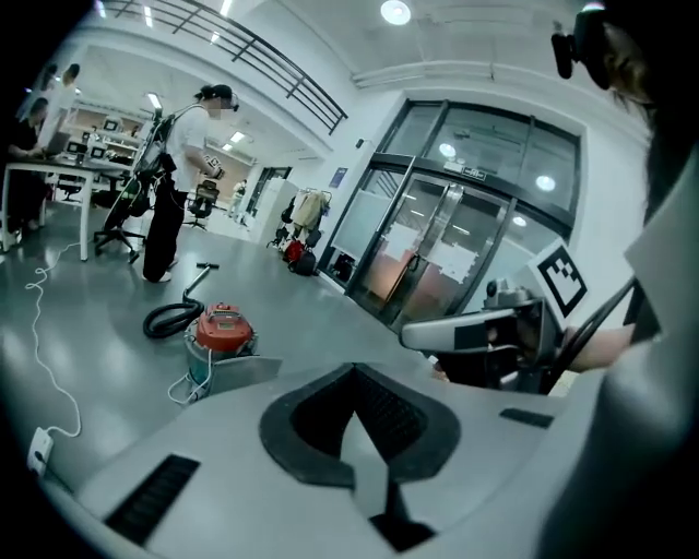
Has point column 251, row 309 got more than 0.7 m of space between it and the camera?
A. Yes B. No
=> A
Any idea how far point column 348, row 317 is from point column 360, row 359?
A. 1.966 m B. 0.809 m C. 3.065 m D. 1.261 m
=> B
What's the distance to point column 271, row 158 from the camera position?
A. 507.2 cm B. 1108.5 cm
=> A
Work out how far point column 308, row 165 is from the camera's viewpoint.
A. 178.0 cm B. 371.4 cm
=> B
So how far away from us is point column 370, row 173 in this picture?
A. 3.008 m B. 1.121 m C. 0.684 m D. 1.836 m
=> A
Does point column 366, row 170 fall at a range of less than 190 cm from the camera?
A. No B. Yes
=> A
